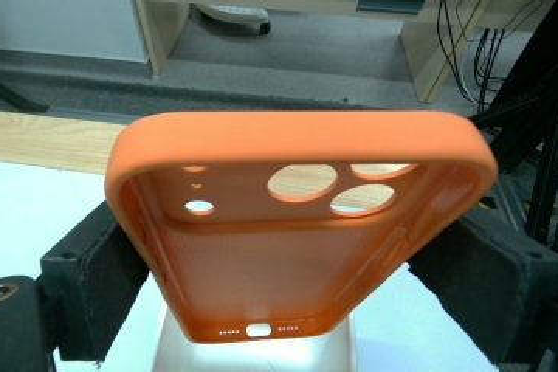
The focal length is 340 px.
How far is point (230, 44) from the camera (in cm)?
165.8
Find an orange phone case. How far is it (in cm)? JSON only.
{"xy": [293, 233], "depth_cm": 8.4}
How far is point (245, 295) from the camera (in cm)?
13.4
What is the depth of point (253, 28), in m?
1.747
